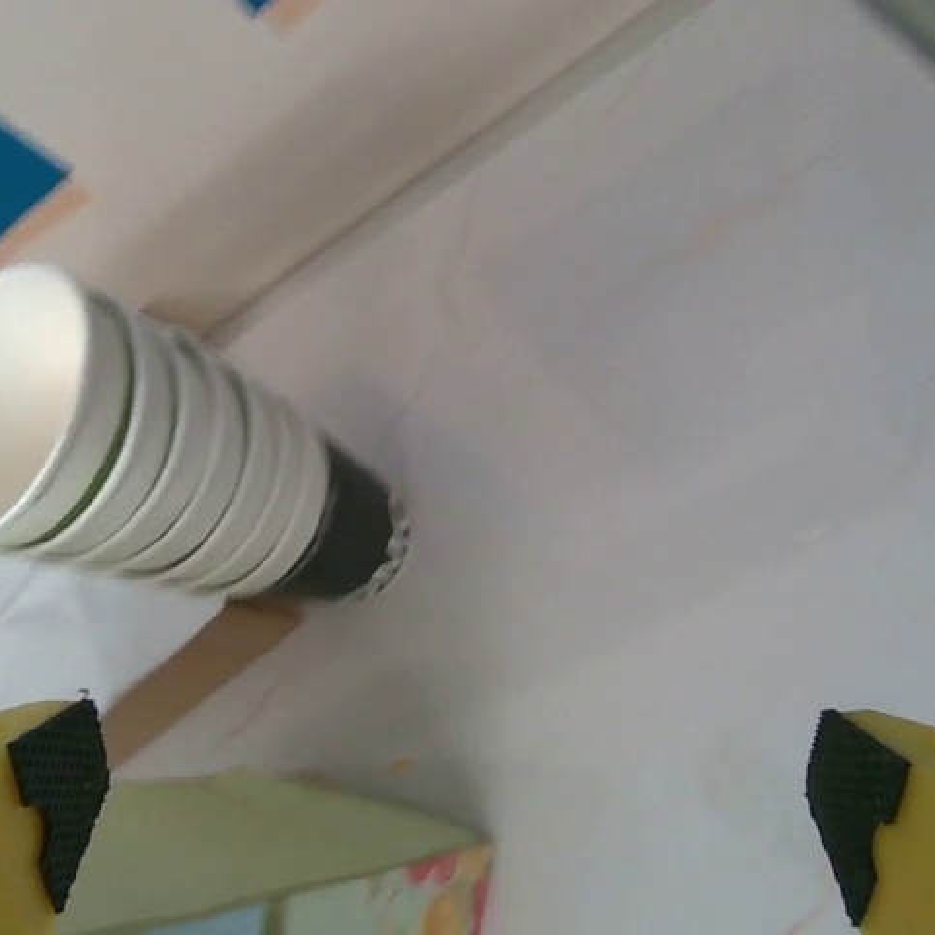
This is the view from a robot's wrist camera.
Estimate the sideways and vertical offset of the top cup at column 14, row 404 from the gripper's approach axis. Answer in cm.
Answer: 14.6cm left / 2.2cm down
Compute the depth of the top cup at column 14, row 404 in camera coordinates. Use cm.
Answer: 25.2cm
